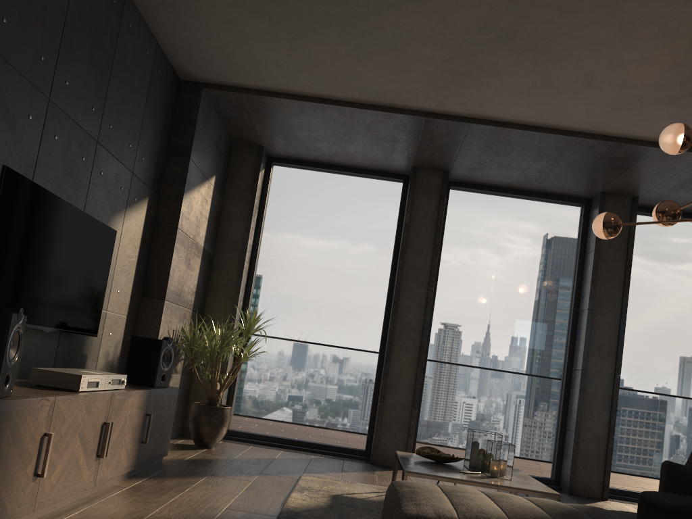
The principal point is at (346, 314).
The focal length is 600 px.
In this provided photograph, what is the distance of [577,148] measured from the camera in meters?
5.08

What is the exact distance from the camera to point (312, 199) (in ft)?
20.9

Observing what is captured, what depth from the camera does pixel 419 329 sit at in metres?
5.93

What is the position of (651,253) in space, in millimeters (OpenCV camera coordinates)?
(3184, -638, 6227)

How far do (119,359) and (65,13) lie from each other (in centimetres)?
240

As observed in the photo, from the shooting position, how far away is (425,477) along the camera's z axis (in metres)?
3.54

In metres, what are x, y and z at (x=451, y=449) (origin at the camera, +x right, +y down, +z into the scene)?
(1.08, 1.37, 6.07)

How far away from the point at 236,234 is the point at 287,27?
2.47m

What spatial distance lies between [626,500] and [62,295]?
5.38m

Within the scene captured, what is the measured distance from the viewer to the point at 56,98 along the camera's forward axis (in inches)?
127

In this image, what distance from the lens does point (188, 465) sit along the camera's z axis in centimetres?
437

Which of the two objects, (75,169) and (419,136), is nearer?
(75,169)

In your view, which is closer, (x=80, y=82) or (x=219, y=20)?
(x=80, y=82)

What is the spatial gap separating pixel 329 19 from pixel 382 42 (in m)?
0.40

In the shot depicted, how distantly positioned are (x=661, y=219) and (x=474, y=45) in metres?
1.83

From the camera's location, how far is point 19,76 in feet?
9.46

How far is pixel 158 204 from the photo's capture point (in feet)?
16.1

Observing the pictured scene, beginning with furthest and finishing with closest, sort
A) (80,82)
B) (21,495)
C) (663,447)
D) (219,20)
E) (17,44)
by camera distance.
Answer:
(663,447) > (219,20) > (80,82) > (17,44) > (21,495)

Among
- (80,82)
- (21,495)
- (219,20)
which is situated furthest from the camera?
(219,20)

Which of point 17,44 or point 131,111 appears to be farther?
point 131,111

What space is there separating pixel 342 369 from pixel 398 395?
0.67 metres

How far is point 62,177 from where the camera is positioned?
3.39 metres

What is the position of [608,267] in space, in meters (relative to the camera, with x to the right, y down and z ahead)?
(2.62, -0.47, 5.96)
